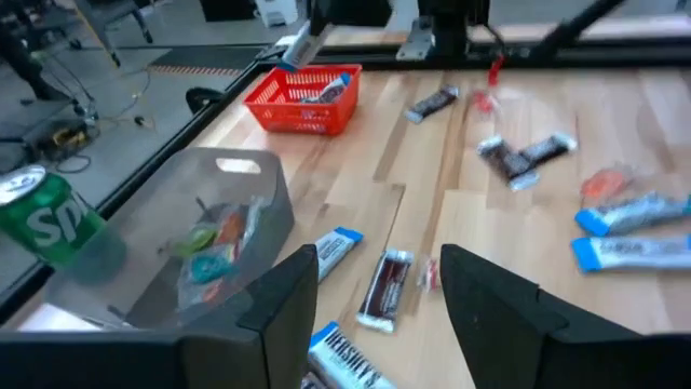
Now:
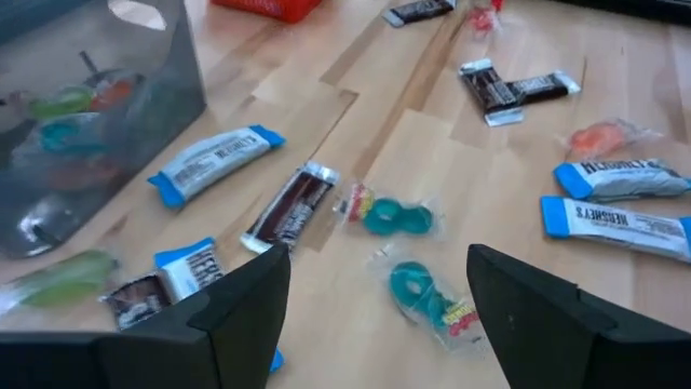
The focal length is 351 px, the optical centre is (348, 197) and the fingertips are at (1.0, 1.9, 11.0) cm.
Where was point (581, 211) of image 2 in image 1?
[605, 246]
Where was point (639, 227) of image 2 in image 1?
[655, 250]
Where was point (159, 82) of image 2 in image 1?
[259, 210]
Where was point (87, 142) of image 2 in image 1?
[225, 266]
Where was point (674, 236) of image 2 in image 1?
[685, 251]
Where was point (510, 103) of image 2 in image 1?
[525, 170]
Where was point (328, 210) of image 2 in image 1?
[413, 284]
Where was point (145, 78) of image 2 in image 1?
[248, 209]
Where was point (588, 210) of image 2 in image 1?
[611, 244]
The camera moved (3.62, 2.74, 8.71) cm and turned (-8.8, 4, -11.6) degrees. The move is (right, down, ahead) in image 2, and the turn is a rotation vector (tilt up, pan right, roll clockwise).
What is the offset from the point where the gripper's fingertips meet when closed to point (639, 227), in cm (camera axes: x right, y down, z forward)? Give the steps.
In image 1: (655, 250)
Lens distortion: small
Without the rotation = (655, 250) rotated by (8.8, -4, 11.6) degrees = (598, 248)
Disparity in x = 598 - 639 = -41 px
Pixels from centre = 598 - 348 = 250 px
Depth = (focal length * move right - pixels from centre * move ahead) / disparity = (351 * 3.62 - 250 * 8.71) / (-41) = (1270.62 - 2177.5) / (-41) = -906.88 / (-41) = 22.1 cm
Right of the camera ≈ 18.6 cm
Down from the camera ≈ 1.9 cm
Offset = (right, down, depth) - fingertips = (18.6, 1.9, 22.1) - (1.0, 1.9, 11.0) = (17.6, 0.0, 11.1) cm
If I closed now, would that point be between the fingertips? no
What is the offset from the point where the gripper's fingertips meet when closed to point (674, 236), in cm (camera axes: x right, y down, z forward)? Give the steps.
In image 1: (685, 251)
Lens distortion: small
Without the rotation = (685, 251) rotated by (8.8, -4, 11.6) degrees = (623, 254)
Disparity in x = 623 - 674 = -51 px
Pixels from centre = 623 - 348 = 275 px
Depth = (focal length * move right - pixels from centre * move ahead) / disparity = (351 * 3.62 - 275 * 8.71) / (-51) = (1270.62 - 2395.25) / (-51) = -1124.63 / (-51) = 22.1 cm
Right of the camera ≈ 20.8 cm
Down from the camera ≈ 2.5 cm
Offset = (right, down, depth) - fingertips = (20.8, 2.5, 22.1) - (1.0, 1.9, 11.0) = (19.8, 0.6, 11.1) cm
If I closed now, would that point be between the fingertips? no
